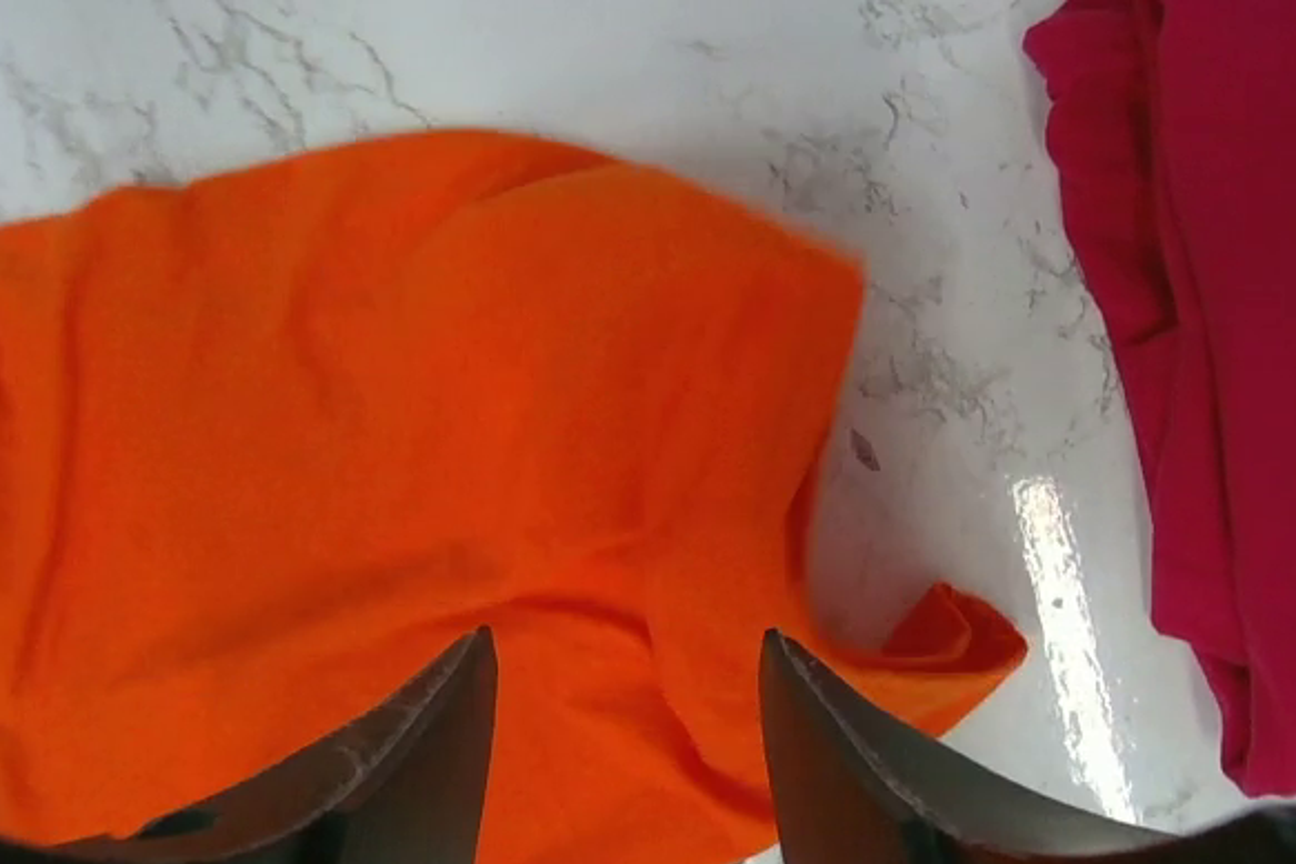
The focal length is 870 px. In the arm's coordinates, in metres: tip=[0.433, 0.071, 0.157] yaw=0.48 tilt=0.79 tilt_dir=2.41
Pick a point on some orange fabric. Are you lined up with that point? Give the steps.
Orange fabric: pixel (330, 445)
Spot straight below the gripper: (762, 549)
Offset right in the image ≈ -0.157 m
Offset up in the image ≈ 0.031 m
Image right, in the arm's axes = (cos(yaw), sin(yaw)) = (cos(0.48), sin(0.48)) = (0.887, 0.462)
Image up, in the arm's axes = (-sin(yaw), cos(yaw)) = (-0.462, 0.887)
Move = offset right × image right + offset up × image up = -0.157 × (0.887, 0.462) + 0.031 × (-0.462, 0.887) = (-0.154, -0.045) m
Target = tip + move = (0.433, 0.071) + (-0.154, -0.045) = (0.279, 0.026) m
Length of the move = √((-0.154)² + (-0.045)²) = 0.160 m
Lined up (within 0.02 m)? 0.160 ≥ 0.02, so no
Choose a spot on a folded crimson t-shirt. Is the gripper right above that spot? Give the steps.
Folded crimson t-shirt: pixel (1241, 336)
Spot straight below the gripper: (762, 549)
Offset right in the image ≈ 0.116 m
Offset up in the image ≈ 0.058 m
Image right, in the arm's axes = (cos(yaw), sin(yaw)) = (cos(0.48), sin(0.48)) = (0.887, 0.462)
Image up, in the arm's axes = (-sin(yaw), cos(yaw)) = (-0.462, 0.887)
Move = offset right × image right + offset up × image up = 0.116 × (0.887, 0.462) + 0.058 × (-0.462, 0.887) = (0.076, 0.105) m
Target = tip + move = (0.433, 0.071) + (0.076, 0.105) = (0.509, 0.176) m
Length of the move = √(0.076² + 0.105²) = 0.130 m
Lined up (within 0.02 m)? 0.130 ≥ 0.02, so no
